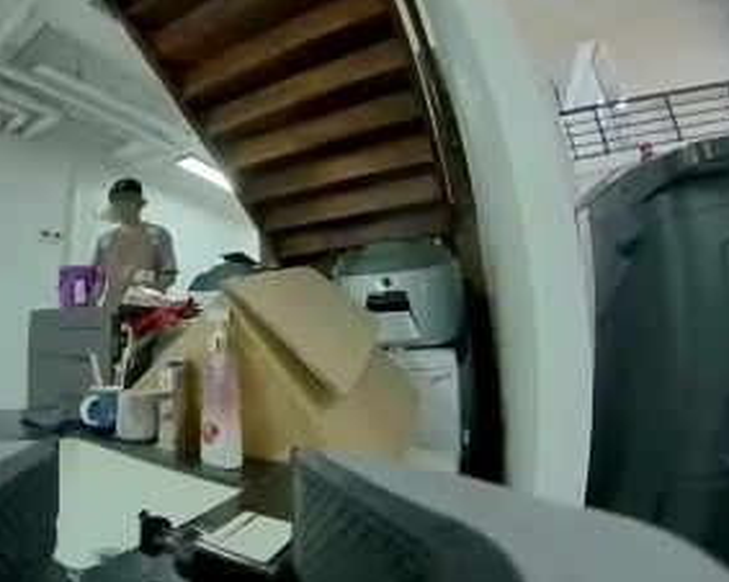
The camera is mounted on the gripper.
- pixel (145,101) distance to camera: 2.24 m
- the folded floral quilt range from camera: not in view
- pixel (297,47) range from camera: 1.68 m
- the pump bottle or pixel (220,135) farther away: pixel (220,135)
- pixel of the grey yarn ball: not in the image
